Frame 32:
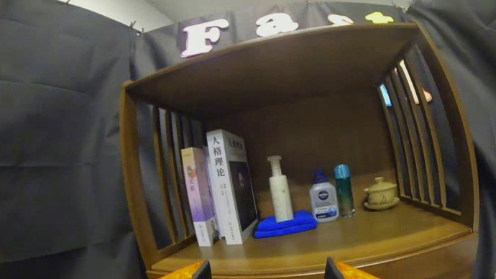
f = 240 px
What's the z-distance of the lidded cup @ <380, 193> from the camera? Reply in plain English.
Maybe 50.0 cm.

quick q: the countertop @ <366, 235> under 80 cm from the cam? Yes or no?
yes

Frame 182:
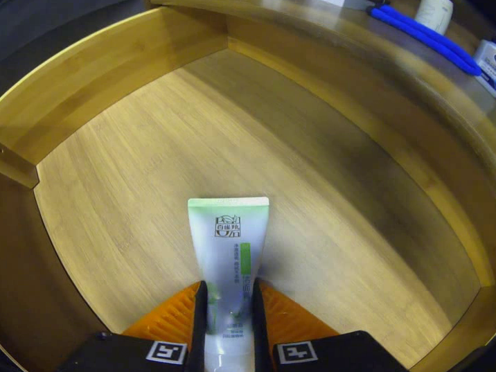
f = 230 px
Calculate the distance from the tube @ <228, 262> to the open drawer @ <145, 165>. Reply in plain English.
Around 11.4 cm, point to point.

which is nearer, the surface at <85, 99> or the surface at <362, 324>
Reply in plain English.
The surface at <362, 324> is nearer.

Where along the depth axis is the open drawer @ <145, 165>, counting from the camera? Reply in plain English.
17.7 cm or so.

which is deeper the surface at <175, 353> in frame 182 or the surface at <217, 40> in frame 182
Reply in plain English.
The surface at <217, 40> in frame 182 is farther.

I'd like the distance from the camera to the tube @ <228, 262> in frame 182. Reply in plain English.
13.1 cm from the camera.

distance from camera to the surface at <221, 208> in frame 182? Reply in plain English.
The surface at <221, 208> in frame 182 sits about 14.1 cm away.

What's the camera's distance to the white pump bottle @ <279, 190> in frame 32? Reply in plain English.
Around 56.3 cm.

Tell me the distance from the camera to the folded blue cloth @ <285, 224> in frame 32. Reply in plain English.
The depth is 49.6 cm.

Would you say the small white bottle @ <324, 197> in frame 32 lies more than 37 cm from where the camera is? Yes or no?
yes

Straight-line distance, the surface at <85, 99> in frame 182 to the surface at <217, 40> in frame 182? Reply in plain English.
It's about 17.3 cm.

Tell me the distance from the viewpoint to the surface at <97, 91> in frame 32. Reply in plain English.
Roughly 98.7 cm.

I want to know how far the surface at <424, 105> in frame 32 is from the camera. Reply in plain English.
The surface at <424, 105> in frame 32 sits about 36.8 cm away.

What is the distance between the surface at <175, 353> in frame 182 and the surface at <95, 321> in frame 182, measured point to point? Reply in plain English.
Around 12.8 cm.

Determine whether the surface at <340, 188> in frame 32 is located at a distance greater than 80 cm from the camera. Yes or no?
no

